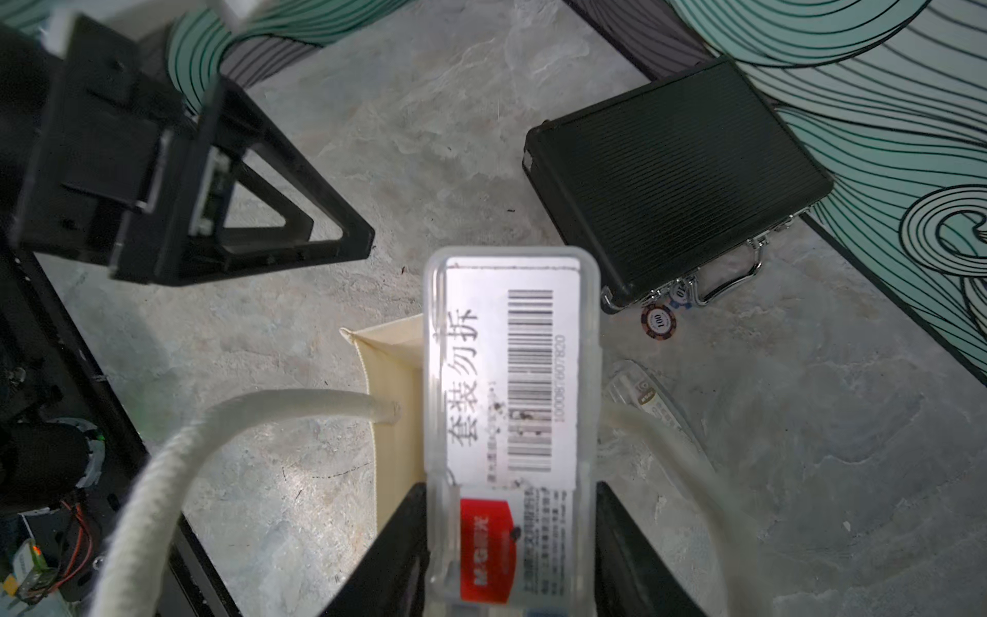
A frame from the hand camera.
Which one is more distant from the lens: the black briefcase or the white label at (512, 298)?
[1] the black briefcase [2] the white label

[1] the black briefcase

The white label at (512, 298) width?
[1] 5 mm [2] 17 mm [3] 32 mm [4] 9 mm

[3] 32 mm

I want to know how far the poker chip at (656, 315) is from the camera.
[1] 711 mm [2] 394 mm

[2] 394 mm

